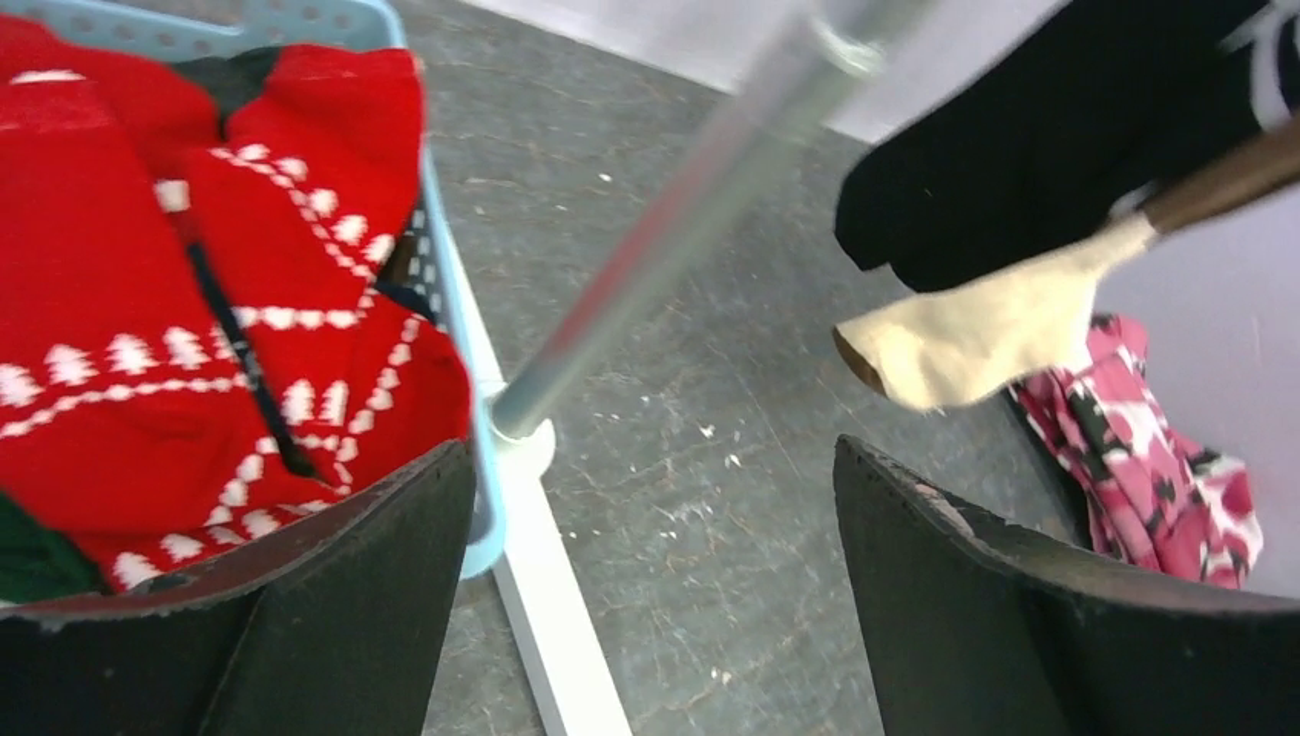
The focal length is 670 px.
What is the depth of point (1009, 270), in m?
0.350
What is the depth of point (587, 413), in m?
0.382
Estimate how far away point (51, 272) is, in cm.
20.0
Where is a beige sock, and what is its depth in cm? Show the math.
Pixel: (949, 344)
Endpoints: (991, 275), (1028, 374)
Size in the image = sqrt((1028 - 991)^2 + (374 - 275)^2) = 106 px
Real size ≈ 5.8 cm
Depth = focal length * real size / size in the image = 670 * 5.8 / 106 = 36.7 cm
